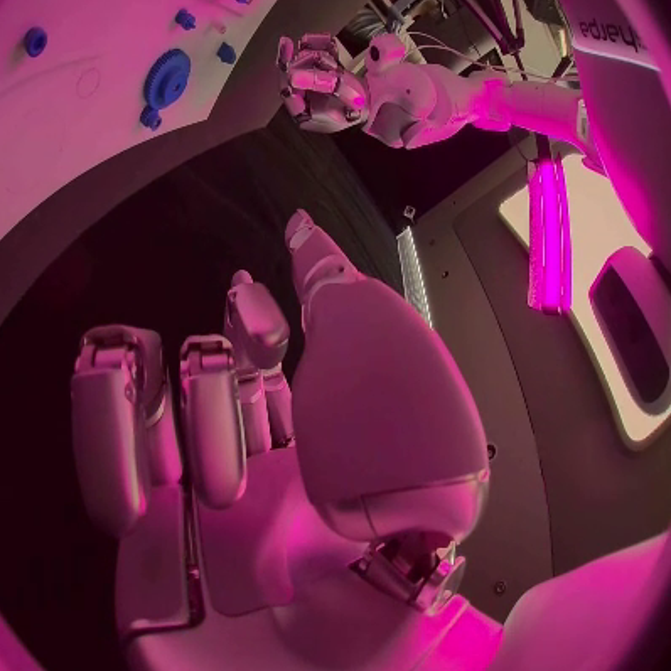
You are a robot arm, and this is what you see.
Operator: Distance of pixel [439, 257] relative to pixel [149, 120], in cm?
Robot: About 256.5 centimetres.
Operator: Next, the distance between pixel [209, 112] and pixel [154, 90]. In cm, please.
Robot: About 18.8 centimetres.
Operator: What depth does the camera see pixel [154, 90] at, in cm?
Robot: About 12.4 centimetres.
